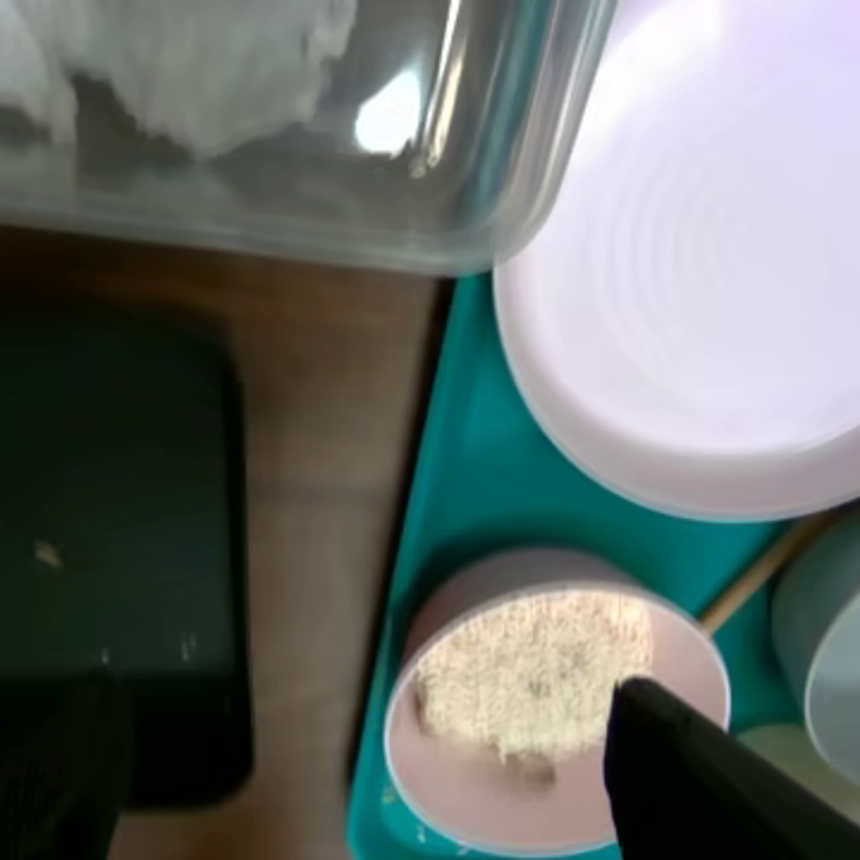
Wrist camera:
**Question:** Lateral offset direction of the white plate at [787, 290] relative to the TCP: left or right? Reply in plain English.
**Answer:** Right, that's it.

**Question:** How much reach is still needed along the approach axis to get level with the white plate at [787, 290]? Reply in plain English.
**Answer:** Still 7.0 in.

